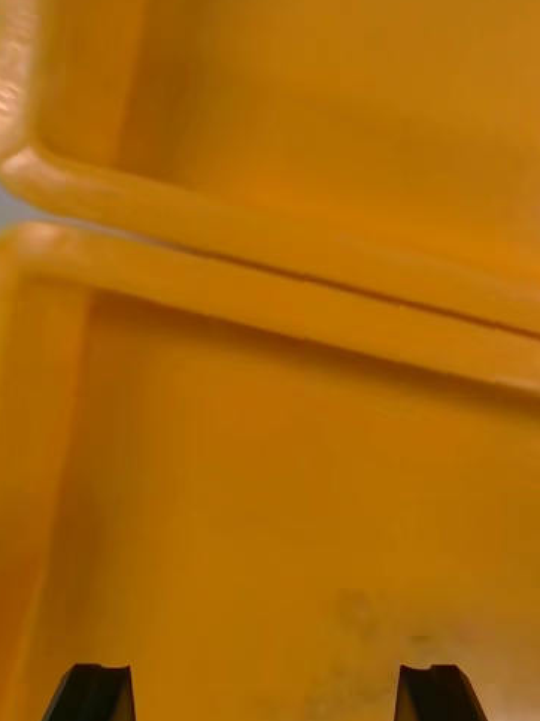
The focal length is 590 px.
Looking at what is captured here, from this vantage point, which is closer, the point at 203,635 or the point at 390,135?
the point at 390,135

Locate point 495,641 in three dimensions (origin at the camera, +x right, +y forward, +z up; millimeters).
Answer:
(96, 241, -119)

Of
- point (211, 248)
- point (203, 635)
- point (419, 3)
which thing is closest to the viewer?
point (211, 248)

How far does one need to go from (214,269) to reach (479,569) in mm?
169

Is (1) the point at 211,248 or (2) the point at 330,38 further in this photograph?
(2) the point at 330,38

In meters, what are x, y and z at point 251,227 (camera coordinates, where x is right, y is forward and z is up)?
(-0.005, 0.162, 0.036)

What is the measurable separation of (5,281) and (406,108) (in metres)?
0.152

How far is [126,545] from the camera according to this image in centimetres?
23.7

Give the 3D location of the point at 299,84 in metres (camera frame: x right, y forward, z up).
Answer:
(0.011, 0.219, 0.100)

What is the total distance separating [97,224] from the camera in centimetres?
16.5

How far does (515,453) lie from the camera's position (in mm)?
233

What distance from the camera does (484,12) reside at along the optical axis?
0.706 feet

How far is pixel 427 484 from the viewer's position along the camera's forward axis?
9.23 inches

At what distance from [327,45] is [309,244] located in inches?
3.88

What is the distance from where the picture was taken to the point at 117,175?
0.532 ft

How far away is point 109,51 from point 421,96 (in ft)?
0.360

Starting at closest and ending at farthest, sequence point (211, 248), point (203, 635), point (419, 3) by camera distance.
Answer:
point (211, 248)
point (419, 3)
point (203, 635)

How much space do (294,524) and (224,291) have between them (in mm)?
115

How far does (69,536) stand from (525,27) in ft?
0.849

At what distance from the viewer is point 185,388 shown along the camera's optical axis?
0.231 metres

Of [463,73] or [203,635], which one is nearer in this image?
[463,73]

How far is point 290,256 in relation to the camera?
0.533ft

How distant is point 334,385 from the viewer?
231 millimetres
